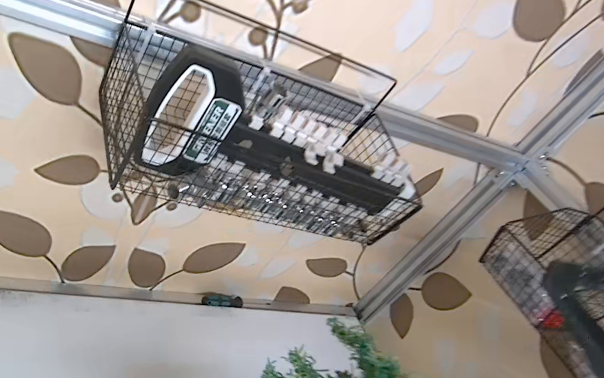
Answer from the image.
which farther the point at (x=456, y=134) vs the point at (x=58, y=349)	point at (x=456, y=134)
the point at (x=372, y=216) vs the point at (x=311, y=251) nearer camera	point at (x=372, y=216)
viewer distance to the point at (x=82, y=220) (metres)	0.622
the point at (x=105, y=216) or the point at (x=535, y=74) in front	point at (x=105, y=216)
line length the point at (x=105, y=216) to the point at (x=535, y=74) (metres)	0.664
